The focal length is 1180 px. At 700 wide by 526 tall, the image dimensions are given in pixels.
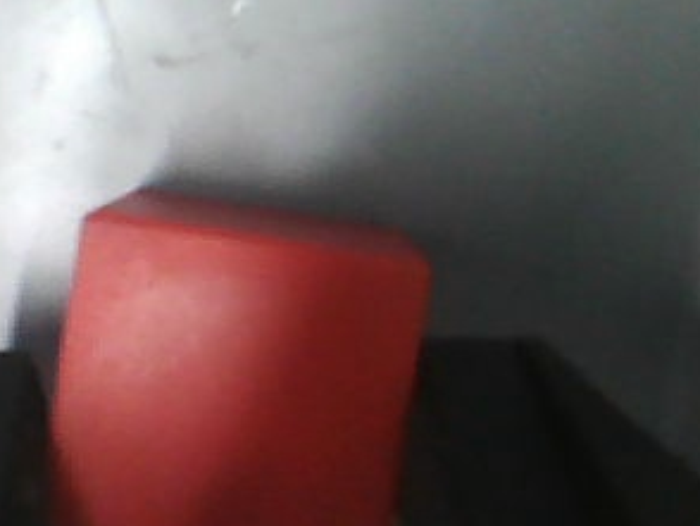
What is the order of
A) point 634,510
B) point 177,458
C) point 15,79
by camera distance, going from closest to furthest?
point 634,510, point 177,458, point 15,79

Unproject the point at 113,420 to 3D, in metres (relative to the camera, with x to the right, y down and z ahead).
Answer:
(-0.021, 0.014, 0.108)

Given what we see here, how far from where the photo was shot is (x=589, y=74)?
0.151m

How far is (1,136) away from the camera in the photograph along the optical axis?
0.494 feet

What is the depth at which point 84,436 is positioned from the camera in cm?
10.8

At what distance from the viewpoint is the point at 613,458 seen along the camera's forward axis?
9.4 cm

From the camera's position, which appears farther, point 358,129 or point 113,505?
point 358,129

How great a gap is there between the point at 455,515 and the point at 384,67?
2.80 inches

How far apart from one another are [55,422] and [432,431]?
0.034 meters

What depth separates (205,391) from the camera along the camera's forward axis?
10.8cm

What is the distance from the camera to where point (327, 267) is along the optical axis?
0.350 ft

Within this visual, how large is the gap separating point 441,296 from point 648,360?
0.026 metres

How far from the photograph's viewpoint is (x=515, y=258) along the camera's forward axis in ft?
0.502

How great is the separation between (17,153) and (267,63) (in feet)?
0.114

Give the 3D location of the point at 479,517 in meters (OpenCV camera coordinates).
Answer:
(0.009, 0.019, 0.094)

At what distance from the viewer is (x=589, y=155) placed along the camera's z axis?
152 mm

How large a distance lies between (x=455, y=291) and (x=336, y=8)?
0.128 feet

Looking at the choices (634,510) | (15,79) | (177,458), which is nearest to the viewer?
(634,510)

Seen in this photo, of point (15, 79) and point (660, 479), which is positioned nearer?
point (660, 479)

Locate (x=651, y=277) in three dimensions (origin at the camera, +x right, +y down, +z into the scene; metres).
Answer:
(0.037, 0.001, 0.153)

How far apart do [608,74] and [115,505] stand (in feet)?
0.268

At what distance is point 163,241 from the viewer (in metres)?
0.106
